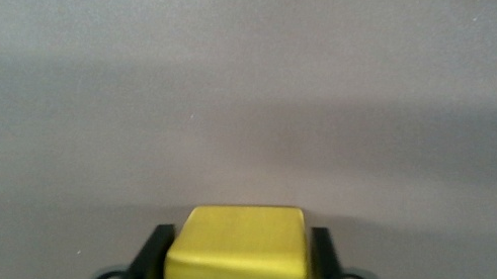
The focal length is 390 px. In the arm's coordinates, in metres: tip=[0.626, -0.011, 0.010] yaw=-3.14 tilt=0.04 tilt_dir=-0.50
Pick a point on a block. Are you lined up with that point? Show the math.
Block: pixel (236, 271)
Where the gripper would land: (245, 248)
Gap right in the picture ≈ 0.000 m
Gap up in the picture ≈ 0.006 m (measured in the arm's xy plane; from this camera angle, the point appears below the landing spot)
Picture right, in the arm's axes = (cos(yaw), sin(yaw)) = (cos(-3.14), sin(-3.14)) = (-1.000, -0.002)
Picture up, in the arm's axes = (-sin(yaw), cos(yaw)) = (0.002, -1.000)
Move = gap right × picture right + gap up × picture up = 0.000 × (-1.000, -0.002) + 0.006 × (0.002, -1.000) = (0.000, -0.006) m
Goal = tip + move = (0.626, -0.011) + (0.000, -0.006) = (0.626, -0.017) m
Distance to move = √(0.000² + (-0.006)²) = 0.006 m
Lined up (within 0.02 m)? 0.006 < 0.02, so yes
